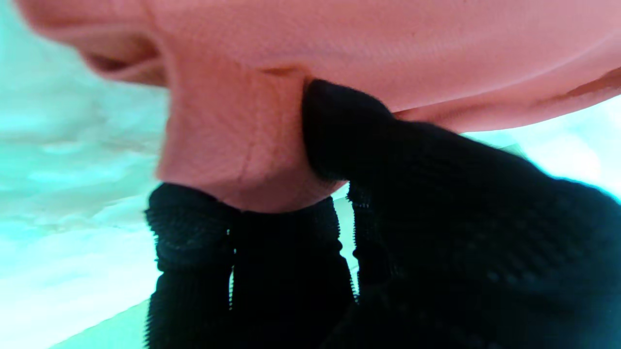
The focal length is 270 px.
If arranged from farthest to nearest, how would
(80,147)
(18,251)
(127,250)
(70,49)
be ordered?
(127,250) → (18,251) → (80,147) → (70,49)

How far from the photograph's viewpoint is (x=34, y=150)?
0.086 meters

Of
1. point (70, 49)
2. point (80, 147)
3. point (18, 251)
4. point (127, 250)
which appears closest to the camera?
point (70, 49)

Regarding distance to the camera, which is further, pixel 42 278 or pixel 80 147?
pixel 42 278

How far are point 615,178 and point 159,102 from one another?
636 millimetres

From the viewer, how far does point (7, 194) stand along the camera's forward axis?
0.322 ft

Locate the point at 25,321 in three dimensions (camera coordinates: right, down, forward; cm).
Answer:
(-21.4, 11.0, 19.2)

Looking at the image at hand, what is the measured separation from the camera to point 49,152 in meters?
0.089

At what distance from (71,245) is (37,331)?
10.5 cm

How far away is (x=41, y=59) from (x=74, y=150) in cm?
3.9

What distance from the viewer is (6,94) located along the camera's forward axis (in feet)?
0.220

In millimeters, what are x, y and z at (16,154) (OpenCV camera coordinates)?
(-96, -6, 84)

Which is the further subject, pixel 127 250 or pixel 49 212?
pixel 127 250

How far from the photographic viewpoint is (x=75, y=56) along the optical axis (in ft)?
0.213

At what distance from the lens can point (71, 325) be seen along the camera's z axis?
197 millimetres

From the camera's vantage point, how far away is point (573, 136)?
1.421ft

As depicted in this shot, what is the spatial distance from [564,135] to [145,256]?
0.601 meters

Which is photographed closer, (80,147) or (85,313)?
(80,147)

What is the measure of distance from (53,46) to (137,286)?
0.699 ft

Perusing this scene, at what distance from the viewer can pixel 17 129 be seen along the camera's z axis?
0.252 feet

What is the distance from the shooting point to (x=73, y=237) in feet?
0.479

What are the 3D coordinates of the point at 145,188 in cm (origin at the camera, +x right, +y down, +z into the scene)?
(-8.1, 0.7, 12.8)

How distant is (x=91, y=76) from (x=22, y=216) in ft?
0.298
